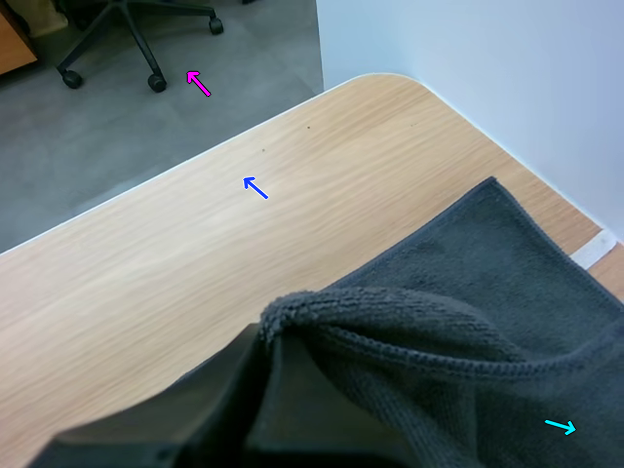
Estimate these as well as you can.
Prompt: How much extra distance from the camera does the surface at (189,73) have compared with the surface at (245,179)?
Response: 1183 mm

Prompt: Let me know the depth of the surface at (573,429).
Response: 179 mm

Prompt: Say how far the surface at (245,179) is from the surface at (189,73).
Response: 1395 mm

